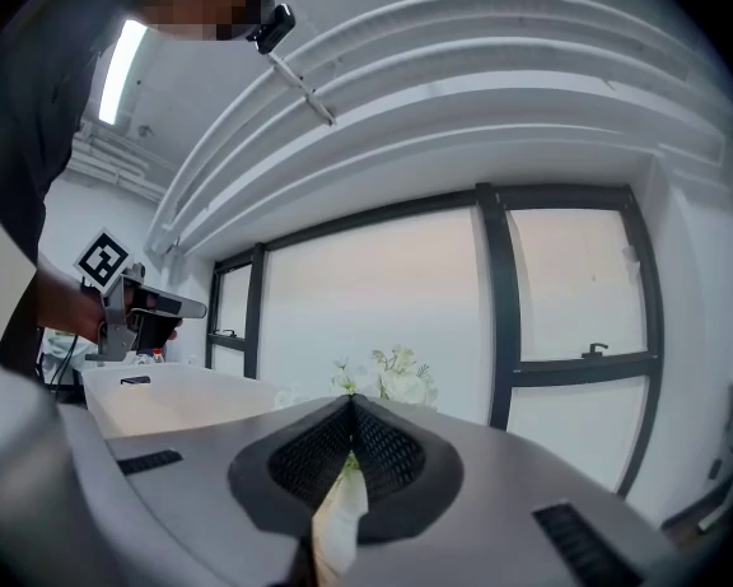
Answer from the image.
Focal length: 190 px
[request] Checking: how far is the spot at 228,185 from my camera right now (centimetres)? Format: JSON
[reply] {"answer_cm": 99.9}
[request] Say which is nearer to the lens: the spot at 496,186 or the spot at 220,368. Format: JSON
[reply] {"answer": "spot at 496,186"}
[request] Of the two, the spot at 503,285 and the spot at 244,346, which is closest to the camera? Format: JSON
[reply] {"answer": "spot at 503,285"}
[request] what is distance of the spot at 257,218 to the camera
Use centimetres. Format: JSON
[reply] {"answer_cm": 112.1}
